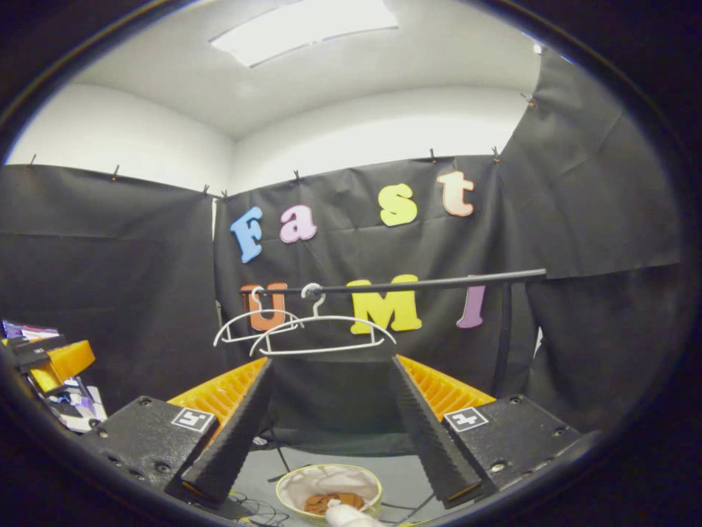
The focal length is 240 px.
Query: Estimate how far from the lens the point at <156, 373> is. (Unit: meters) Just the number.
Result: 0.852
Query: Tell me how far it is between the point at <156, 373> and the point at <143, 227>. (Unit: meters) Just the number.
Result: 0.984
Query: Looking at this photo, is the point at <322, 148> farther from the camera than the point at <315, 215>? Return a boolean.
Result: True
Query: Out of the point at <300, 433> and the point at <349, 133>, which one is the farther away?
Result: point at <349, 133>
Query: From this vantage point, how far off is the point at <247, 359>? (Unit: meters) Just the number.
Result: 1.196
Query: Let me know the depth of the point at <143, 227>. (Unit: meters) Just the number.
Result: 0.955
